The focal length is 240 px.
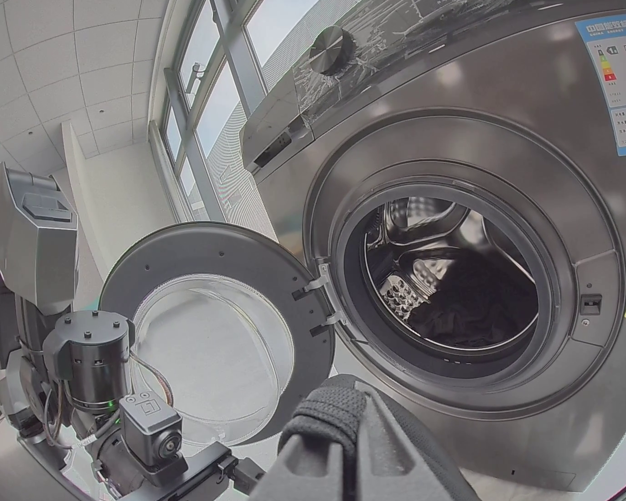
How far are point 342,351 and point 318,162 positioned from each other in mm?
384

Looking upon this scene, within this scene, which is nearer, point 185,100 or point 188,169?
point 185,100

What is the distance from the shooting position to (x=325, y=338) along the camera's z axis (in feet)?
1.385

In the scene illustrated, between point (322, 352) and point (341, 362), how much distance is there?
124mm

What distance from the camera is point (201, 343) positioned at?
1.245 feet

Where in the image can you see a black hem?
(328,410)

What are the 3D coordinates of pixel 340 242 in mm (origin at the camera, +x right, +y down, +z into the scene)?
(42, -12, 364)

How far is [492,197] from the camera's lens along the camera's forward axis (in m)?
0.182

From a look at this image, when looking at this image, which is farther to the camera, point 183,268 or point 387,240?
point 387,240

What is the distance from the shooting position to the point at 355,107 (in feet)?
0.802

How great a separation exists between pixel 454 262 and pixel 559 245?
1.278 ft

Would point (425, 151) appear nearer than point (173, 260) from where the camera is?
Yes

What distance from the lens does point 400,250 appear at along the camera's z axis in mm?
629

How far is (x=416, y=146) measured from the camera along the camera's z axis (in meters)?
0.221

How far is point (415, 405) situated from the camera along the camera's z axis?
1.233 ft

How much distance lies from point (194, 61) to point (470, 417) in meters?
3.128

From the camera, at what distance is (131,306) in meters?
0.356

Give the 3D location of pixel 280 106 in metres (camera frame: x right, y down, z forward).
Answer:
(-0.054, -0.220, 0.333)
